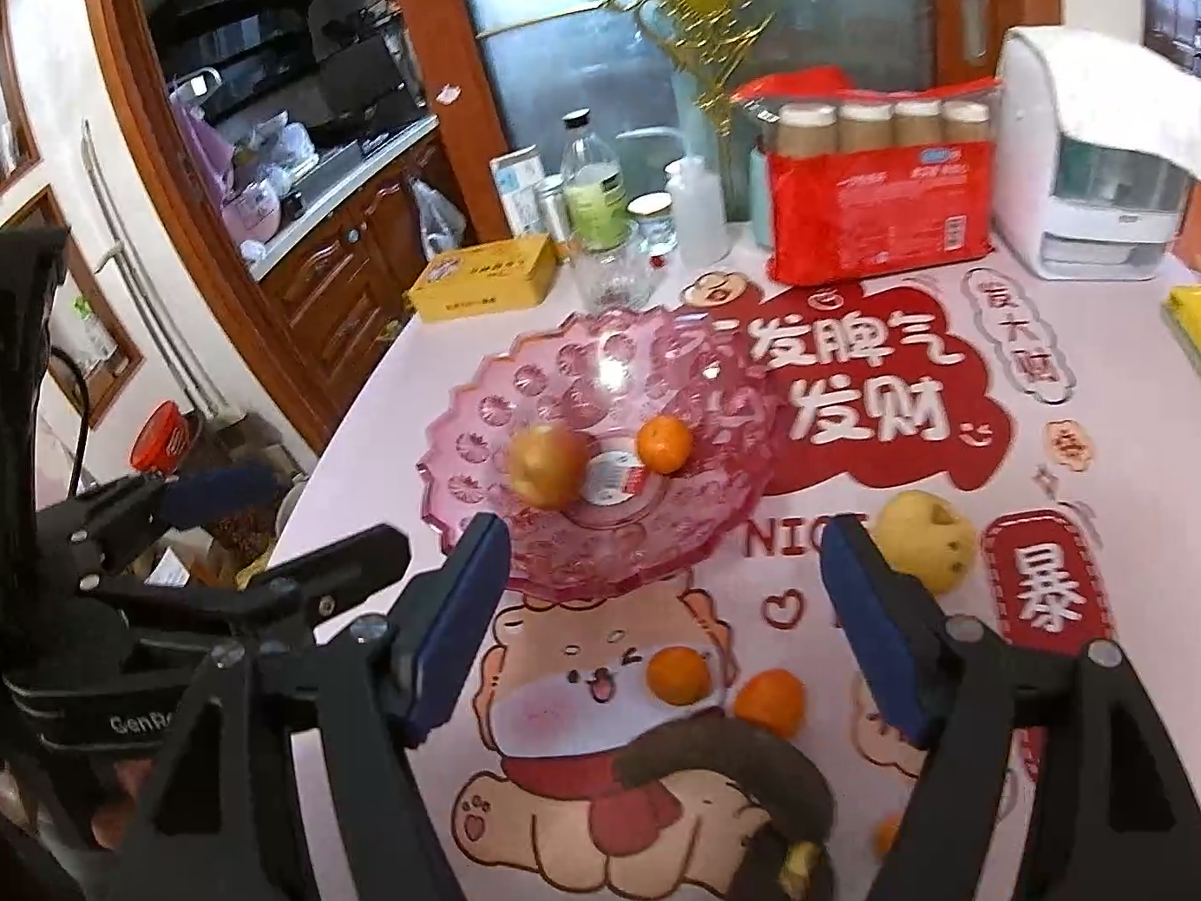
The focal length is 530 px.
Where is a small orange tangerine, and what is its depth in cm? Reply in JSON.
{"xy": [664, 443], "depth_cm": 39.8}
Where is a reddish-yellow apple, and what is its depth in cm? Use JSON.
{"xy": [548, 464], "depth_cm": 38.4}
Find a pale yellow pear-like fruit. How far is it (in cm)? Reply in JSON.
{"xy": [924, 542], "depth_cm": 28.1}
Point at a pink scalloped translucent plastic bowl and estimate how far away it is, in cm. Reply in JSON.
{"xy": [490, 408], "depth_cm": 44.4}
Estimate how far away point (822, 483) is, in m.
0.391
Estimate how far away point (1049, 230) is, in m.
0.462
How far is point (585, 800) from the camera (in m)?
0.245
